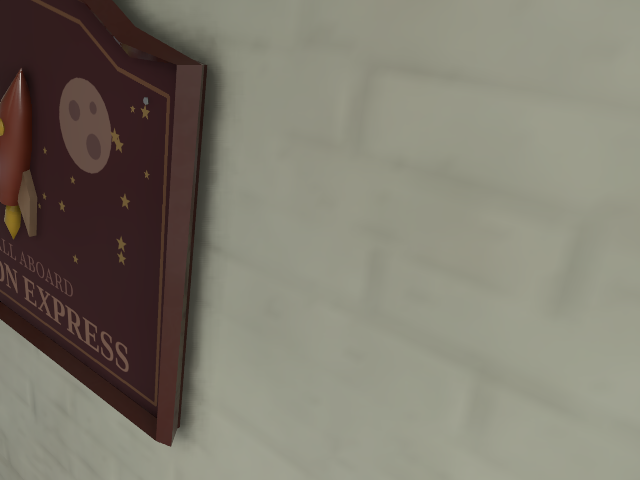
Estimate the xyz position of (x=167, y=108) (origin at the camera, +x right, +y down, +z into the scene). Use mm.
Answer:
(-151, -130, 574)

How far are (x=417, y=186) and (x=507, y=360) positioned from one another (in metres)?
0.15

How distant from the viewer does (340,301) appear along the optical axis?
518mm

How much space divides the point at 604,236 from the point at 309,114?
250 mm

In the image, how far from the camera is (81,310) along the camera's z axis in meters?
0.79

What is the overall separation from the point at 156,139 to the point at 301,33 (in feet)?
0.67

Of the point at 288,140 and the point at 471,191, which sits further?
the point at 288,140

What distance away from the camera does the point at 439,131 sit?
16.54 inches

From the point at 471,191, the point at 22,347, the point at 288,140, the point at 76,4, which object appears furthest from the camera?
the point at 22,347

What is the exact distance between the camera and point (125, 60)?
1.966ft

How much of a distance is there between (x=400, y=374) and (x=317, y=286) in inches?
4.24

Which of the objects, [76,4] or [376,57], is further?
[76,4]

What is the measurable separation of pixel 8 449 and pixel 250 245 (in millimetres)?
905

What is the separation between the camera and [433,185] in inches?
17.14

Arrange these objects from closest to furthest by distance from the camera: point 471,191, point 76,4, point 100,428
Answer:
1. point 471,191
2. point 76,4
3. point 100,428

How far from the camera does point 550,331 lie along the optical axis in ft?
1.32

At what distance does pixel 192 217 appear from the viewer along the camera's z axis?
0.61 metres

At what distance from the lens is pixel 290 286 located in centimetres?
55.4

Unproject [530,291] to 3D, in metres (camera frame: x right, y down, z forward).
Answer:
(0.147, 0.036, 0.406)

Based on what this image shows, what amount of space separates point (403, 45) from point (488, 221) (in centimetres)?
14.2

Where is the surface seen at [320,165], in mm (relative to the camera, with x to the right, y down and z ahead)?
(0, -64, 498)

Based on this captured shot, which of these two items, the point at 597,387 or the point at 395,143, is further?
the point at 395,143

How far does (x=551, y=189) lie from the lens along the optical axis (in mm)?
379
